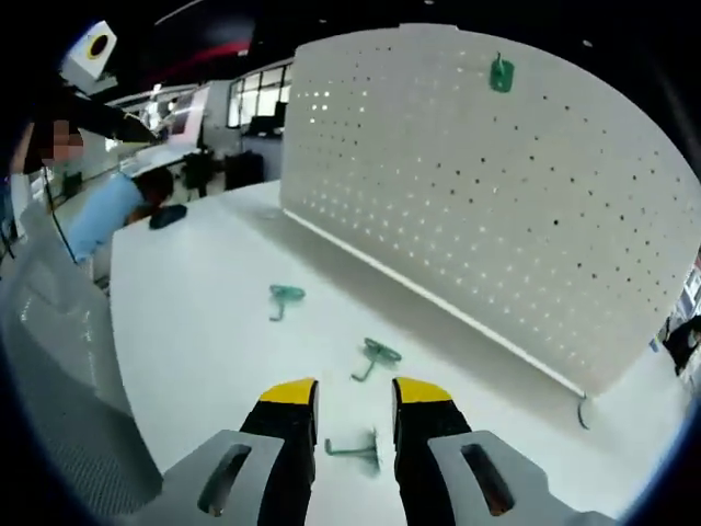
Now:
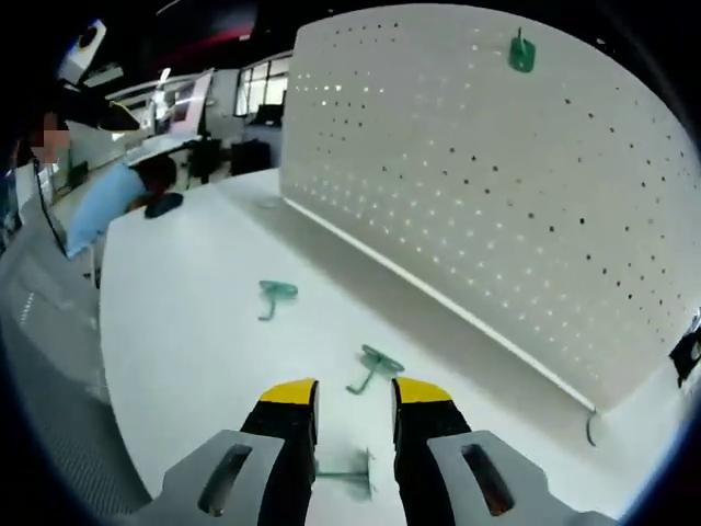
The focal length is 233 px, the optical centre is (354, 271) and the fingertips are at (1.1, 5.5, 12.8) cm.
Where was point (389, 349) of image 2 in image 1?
[388, 341]
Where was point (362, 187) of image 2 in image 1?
[357, 200]
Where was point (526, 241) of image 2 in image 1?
[507, 243]
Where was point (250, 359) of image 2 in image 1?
[262, 356]
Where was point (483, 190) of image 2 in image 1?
[467, 199]
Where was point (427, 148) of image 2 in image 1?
[417, 163]
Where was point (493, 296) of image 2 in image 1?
[479, 293]
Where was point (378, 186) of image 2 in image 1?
[372, 199]
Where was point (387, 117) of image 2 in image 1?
[380, 134]
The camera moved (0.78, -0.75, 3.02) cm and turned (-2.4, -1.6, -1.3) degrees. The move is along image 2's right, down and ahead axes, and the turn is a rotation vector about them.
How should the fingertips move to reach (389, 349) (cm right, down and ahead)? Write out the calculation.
In image 1: (388, 341)
Lens distortion: too large to triangulate
Depth: about 22.0 cm
Right of the camera: about 3.4 cm
Down from the camera: about 7.7 cm
Offset = (right, down, depth) - fingertips = (3.4, 7.7, 22.0) - (1.1, 5.5, 12.8) = (2.3, 2.2, 9.2) cm
Between the fingers? no
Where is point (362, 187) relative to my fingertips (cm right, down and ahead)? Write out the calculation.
In image 1: (357, 200)
Lens distortion: small
Corrected for the turn = (357, 200) rotated by (2.4, 1.6, 1.3) degrees = (365, 189)
Disparity in x = 365 - 362 = 3 px, too small to triangulate
Depth: about 30.6 cm
Right of the camera: about 1.0 cm
Down from the camera: about -11.5 cm
Offset = (right, down, depth) - fingertips = (1.0, -11.5, 30.6) - (1.1, 5.5, 12.8) = (-0.1, -17.0, 17.8) cm
Between the fingers? no
